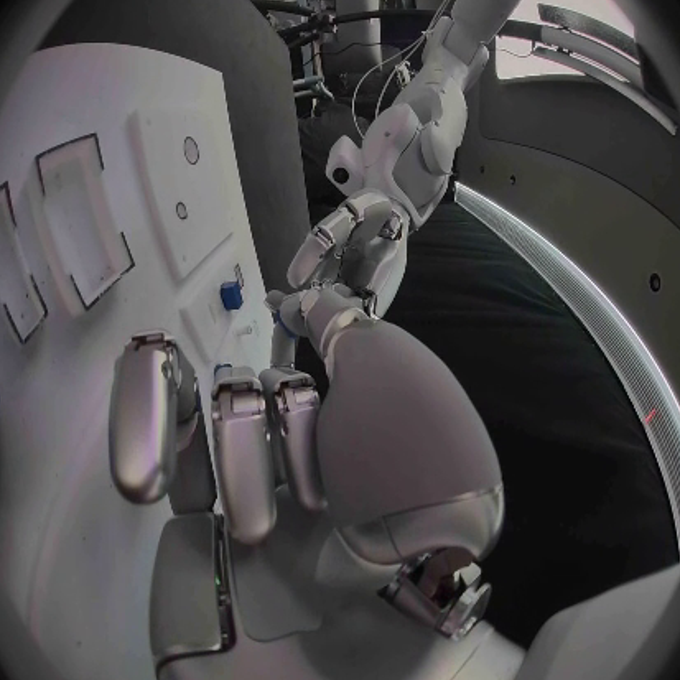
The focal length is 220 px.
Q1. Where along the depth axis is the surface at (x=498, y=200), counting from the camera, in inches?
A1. Roughly 62.6 in from the viewpoint.

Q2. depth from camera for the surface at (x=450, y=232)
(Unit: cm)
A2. About 176.3 cm.

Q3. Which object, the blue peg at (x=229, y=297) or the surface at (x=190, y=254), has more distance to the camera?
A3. The blue peg at (x=229, y=297) is further.

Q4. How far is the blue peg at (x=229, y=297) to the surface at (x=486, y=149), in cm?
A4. Best guess: 251.7 cm.

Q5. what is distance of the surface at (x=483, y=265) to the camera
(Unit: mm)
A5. Approximately 1368 mm.

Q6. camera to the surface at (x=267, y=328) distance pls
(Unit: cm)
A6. It's about 34.1 cm away.

